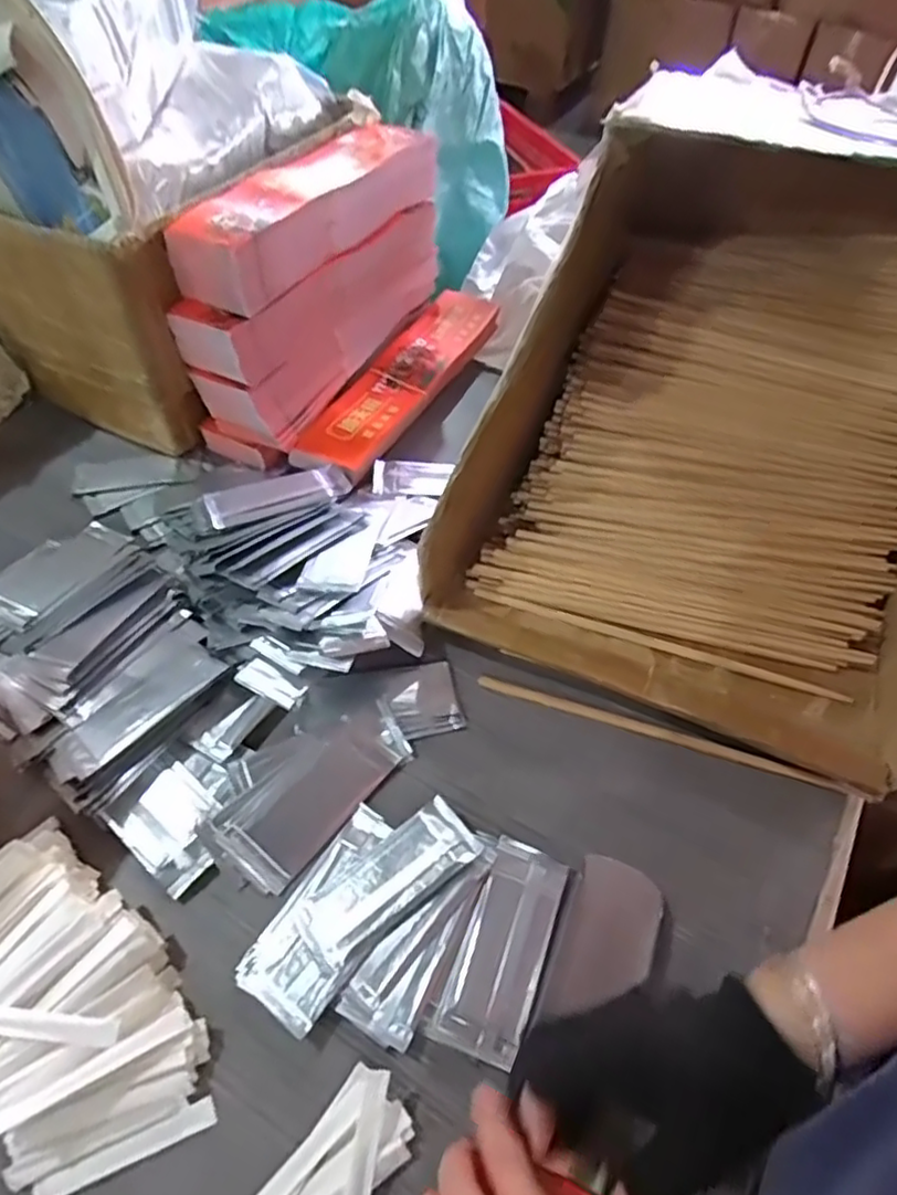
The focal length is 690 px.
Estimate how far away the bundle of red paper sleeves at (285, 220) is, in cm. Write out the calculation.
Endpoints: (177, 286), (434, 140)
True span ≈ 29.0 cm
Span in pixels = √((434 - 177)² + (286 - 140)²) = 296 px
Depth = focal length · true span / span in pixels = 690 · 29.0 / 296 = 67.6 cm
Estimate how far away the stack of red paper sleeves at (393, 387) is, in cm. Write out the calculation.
Endpoints: (478, 298), (310, 467)
True span ≈ 26.5 cm
Span in pixels = √((478 - 310)² + (467 - 298)²) = 238 px
Depth = focal length · true span / span in pixels = 690 · 26.5 / 238 = 76.8 cm
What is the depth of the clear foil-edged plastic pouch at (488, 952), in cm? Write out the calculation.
Endpoints: (544, 853), (464, 1054)
True span ≈ 13.5 cm
Span in pixels = √((544 - 464)² + (1054 - 853)²) = 216 px
Depth = focal length · true span / span in pixels = 690 · 13.5 / 216 = 43.1 cm
